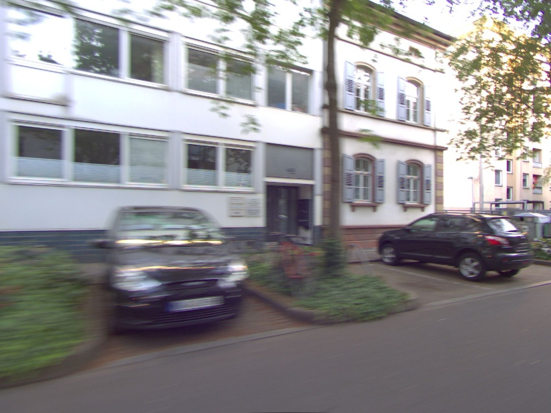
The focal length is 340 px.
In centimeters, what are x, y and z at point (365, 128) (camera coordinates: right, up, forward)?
(185, 153, 682)

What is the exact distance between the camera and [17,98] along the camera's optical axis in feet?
28.4

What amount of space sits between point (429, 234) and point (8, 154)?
428 inches

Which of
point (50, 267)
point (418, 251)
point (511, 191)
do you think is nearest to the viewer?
point (50, 267)

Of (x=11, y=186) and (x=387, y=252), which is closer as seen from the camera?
(x=11, y=186)

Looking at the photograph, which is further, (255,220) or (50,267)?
(255,220)

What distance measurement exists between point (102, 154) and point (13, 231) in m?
5.78

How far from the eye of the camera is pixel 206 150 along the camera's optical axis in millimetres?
14787

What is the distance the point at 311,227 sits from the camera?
1283 cm

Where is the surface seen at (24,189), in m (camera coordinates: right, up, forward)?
(-6.16, 0.41, 8.70)

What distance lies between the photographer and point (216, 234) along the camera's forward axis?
18.3ft

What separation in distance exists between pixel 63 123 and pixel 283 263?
703 centimetres

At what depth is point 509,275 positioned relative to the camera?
328 inches

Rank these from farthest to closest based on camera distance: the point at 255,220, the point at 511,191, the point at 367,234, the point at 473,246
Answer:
the point at 511,191 → the point at 367,234 → the point at 255,220 → the point at 473,246

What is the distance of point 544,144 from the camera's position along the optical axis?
3759cm

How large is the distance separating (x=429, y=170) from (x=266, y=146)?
8.59 metres

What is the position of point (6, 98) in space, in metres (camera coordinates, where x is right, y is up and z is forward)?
(-6.49, 2.51, 8.56)

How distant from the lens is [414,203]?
15.3 metres

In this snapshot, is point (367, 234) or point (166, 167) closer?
point (166, 167)

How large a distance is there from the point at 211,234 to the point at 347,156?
905cm

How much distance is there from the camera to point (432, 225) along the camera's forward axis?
9021 mm

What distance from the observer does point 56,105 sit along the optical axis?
903 cm

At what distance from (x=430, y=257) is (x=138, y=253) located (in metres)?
7.53
